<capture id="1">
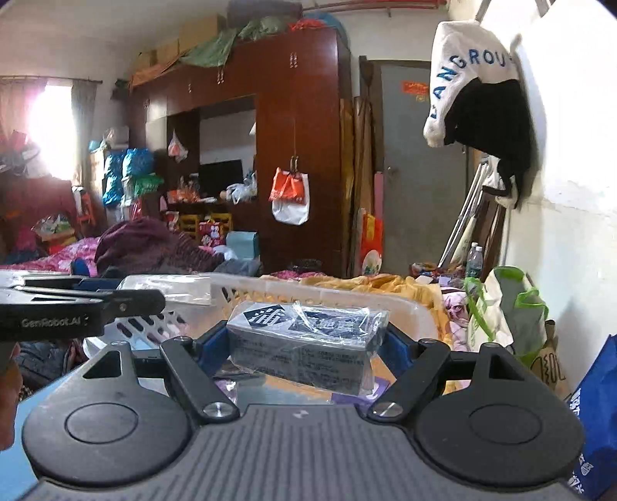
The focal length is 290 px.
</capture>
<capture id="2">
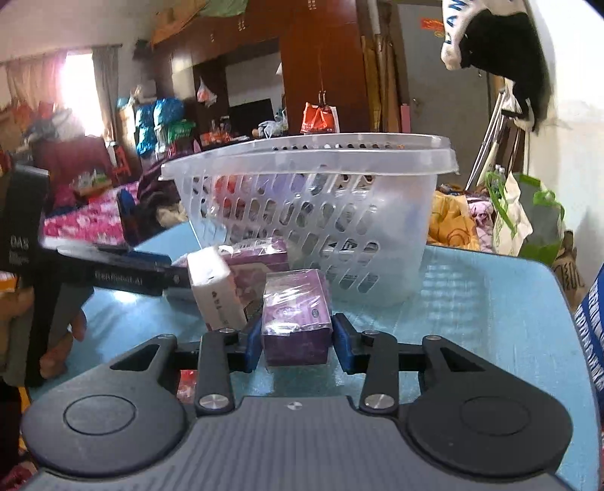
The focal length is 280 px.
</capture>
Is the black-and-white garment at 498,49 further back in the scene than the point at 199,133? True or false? False
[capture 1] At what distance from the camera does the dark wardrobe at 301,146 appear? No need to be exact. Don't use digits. Two hundred twenty-six centimetres
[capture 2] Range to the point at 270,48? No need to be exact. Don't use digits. Two hundred thirty-three centimetres
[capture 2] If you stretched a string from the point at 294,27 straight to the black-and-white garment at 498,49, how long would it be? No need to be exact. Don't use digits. One hundred ninety-three centimetres
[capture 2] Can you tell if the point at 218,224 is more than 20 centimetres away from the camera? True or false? True
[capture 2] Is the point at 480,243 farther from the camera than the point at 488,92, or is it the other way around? The point at 488,92
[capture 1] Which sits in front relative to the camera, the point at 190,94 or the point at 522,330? The point at 522,330
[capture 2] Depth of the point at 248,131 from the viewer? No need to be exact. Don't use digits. Two hundred eighty-five centimetres
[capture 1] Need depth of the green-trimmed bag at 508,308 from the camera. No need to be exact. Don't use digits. Fifty-four centimetres
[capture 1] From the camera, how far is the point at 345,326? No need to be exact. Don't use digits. Twelve centimetres
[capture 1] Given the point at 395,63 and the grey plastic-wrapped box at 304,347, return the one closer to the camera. The grey plastic-wrapped box at 304,347
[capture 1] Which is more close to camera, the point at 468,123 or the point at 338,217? The point at 468,123
